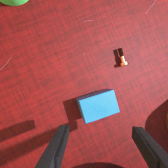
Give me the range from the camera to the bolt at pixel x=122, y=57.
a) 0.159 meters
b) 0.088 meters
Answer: a)
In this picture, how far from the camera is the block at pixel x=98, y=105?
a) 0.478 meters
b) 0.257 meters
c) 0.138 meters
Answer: c)
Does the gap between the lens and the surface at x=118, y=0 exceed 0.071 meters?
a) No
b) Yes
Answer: b)
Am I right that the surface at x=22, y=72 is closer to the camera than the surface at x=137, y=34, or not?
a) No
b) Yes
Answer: b)
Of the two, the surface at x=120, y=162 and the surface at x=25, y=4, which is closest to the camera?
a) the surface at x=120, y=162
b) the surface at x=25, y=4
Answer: b)
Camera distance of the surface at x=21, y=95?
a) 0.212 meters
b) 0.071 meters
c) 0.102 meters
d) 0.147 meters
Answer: d)
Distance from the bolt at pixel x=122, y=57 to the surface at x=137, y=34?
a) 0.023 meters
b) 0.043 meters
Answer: b)
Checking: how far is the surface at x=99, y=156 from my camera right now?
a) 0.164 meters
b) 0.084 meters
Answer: a)
